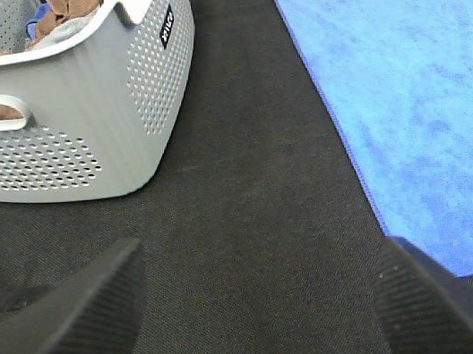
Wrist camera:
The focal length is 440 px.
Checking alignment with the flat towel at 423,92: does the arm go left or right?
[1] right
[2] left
[1]

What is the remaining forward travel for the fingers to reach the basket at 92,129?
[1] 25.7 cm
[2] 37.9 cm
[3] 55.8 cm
[1]

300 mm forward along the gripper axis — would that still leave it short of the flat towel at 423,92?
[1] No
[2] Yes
[2]

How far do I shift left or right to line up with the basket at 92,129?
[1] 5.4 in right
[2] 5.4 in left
[2]

